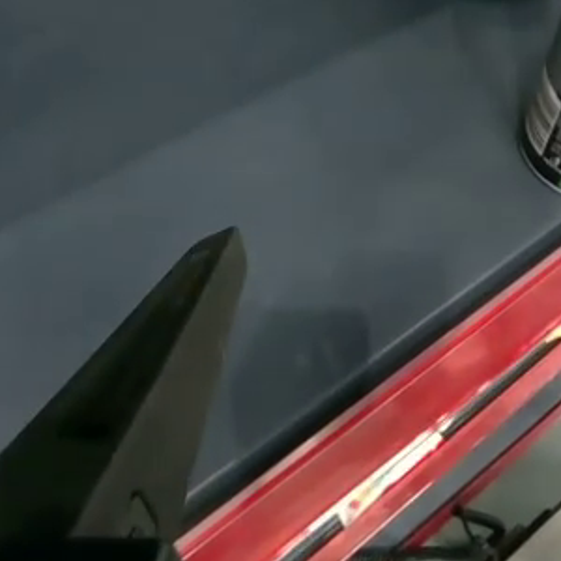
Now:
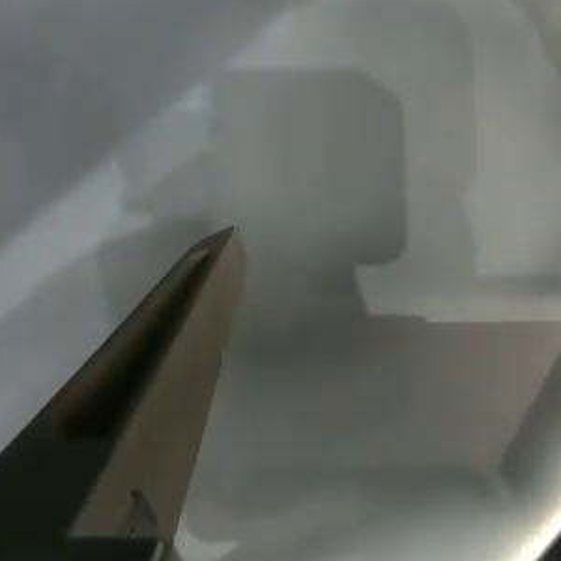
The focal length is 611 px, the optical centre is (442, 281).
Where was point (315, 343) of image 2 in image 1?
[364, 177]
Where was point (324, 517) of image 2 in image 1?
[357, 251]
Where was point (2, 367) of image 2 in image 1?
[205, 167]
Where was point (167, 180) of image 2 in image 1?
[301, 101]
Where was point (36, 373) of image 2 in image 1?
[221, 171]
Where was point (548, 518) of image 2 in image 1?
[476, 270]
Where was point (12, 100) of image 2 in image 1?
[231, 60]
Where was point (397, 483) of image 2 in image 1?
[398, 242]
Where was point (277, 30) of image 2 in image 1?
[366, 47]
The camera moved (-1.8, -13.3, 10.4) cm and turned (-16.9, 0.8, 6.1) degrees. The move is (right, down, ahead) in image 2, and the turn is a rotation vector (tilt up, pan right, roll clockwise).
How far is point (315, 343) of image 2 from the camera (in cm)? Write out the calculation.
In image 1: (364, 177)
Lens distortion: small
Without the rotation = (364, 177) rotated by (16.9, -0.8, -6.1) degrees = (325, -14)
Disparity in y = -14 − 343 = -357 px
Pixels from centre = -14 − 281 = -295 px
Depth = (focal length × move down − pixels from centre × move ahead) / disparity = (611 × (-13.3) − (-295) × 10.4) / (-357) = (-8126.3 − (-3068)) / (-357) = -5058.3 / (-357) = 14.2 cm
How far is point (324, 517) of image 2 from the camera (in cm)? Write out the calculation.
In image 1: (357, 251)
Lens distortion: small
Without the rotation = (357, 251) rotated by (16.9, -0.8, -6.1) degrees = (330, 73)
Disparity in y = 73 − 517 = -444 px
Pixels from centre = 73 − 281 = -208 px
Depth = (focal length × move down − pixels from centre × move ahead) / disparity = (611 × (-13.3) − (-208) × 10.4) / (-444) = (-8126.3 − (-2163.2)) / (-444) = -5963.1 / (-444) = 13.4 cm
